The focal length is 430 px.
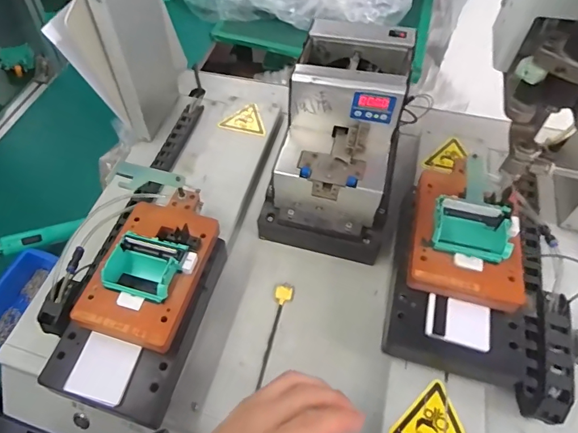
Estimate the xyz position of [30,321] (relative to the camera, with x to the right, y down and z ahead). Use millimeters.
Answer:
(-296, 120, 461)

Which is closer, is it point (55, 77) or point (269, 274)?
point (269, 274)

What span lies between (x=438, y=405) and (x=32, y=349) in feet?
1.426

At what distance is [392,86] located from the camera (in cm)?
46.2

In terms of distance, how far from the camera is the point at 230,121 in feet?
2.165

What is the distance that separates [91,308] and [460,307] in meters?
0.359

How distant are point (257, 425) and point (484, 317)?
248mm

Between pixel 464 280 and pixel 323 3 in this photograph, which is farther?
pixel 323 3

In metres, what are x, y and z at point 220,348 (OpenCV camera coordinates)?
(-0.078, 0.149, 0.474)

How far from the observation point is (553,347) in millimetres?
427

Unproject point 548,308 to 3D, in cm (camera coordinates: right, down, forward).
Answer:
(25.9, 9.2, 45.9)

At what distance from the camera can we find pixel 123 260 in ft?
1.406

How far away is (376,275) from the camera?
1.749 feet

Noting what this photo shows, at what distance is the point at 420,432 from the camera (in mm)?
415

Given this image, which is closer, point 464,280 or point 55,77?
point 464,280

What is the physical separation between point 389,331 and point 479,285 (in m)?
0.094

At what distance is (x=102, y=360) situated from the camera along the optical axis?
0.406m

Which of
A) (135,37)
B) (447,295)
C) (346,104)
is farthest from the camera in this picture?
(135,37)

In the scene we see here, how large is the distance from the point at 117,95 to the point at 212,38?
537 mm

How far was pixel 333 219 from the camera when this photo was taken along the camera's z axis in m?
0.518

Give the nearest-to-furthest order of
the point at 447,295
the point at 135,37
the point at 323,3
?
the point at 447,295 < the point at 135,37 < the point at 323,3

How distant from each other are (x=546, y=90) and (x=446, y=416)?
0.299m

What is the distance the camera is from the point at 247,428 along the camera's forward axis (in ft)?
1.008
